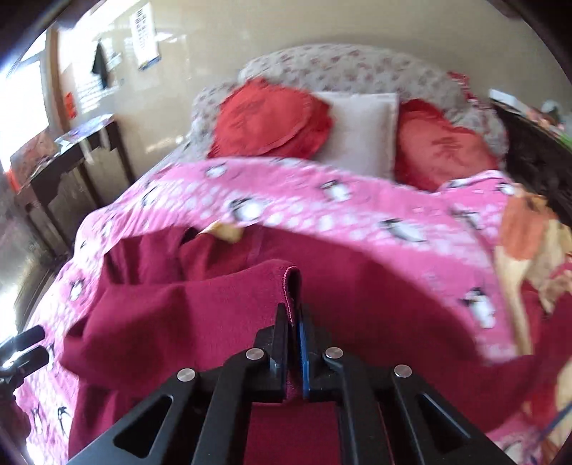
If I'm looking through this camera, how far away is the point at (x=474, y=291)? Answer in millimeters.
Estimated at 166 mm.
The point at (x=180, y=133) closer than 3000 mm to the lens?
yes
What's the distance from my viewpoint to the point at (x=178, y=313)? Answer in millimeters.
Around 153 mm.
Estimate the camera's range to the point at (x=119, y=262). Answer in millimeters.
The camera is 227 mm from the point at (x=119, y=262).
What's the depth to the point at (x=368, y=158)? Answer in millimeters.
Roughly 561 mm from the viewpoint.
